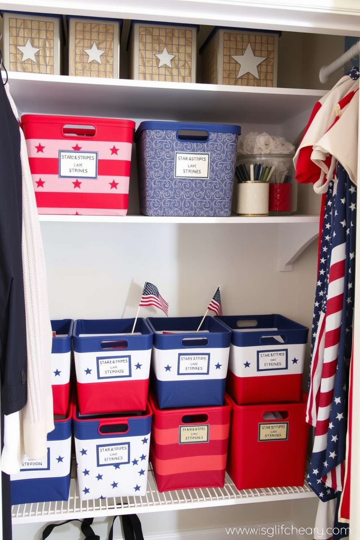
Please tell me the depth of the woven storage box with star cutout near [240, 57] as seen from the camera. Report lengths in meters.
Its depth is about 2.114 m.
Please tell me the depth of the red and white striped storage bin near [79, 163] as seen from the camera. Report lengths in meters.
Its depth is about 2.030 m.
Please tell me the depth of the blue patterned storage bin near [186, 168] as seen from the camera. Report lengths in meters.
Its depth is about 2.075 m.
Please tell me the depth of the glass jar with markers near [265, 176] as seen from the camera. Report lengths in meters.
Its depth is about 2.153 m.
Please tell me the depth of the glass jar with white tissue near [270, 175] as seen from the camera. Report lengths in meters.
Its depth is about 2.167 m.
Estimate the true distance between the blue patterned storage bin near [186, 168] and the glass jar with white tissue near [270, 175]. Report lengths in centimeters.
Roughly 27.0 cm.
